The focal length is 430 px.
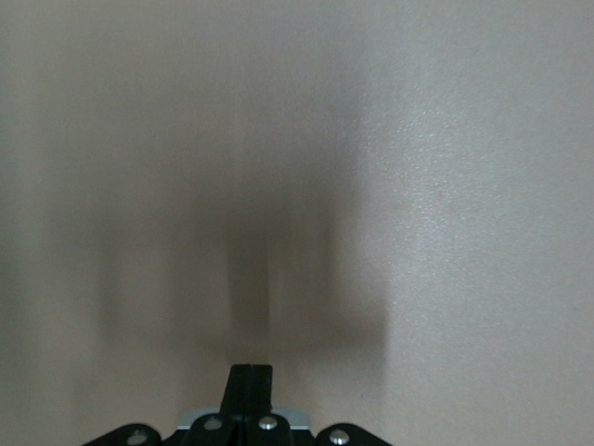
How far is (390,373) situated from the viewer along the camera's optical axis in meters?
0.15

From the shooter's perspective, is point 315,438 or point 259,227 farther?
point 259,227

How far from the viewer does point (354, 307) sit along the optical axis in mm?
152

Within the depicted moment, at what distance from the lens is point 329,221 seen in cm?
14.9

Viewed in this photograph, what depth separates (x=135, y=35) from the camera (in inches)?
5.81

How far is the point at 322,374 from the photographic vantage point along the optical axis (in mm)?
155

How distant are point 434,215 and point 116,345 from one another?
0.12 metres

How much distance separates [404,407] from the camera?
15.4 cm

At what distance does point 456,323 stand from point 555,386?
0.129 ft

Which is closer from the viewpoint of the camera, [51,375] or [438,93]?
[438,93]

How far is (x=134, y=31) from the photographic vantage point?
147 mm

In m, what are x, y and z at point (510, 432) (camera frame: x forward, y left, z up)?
(0.151, -0.074, -0.072)

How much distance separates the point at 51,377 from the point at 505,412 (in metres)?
0.17

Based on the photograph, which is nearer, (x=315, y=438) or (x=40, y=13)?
(x=315, y=438)

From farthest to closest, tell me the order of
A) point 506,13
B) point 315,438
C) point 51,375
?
point 51,375 > point 506,13 > point 315,438

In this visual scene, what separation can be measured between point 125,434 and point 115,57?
0.12 meters

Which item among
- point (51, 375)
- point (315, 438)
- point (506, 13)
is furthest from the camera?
point (51, 375)

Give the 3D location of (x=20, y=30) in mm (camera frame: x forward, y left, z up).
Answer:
(151, 100, 70)

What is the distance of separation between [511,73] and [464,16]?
24mm

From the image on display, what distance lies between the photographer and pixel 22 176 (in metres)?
0.16

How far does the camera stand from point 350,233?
14.9 cm

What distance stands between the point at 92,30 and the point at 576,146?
0.17 metres

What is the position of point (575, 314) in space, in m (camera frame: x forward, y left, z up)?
(0.145, -0.092, -0.030)
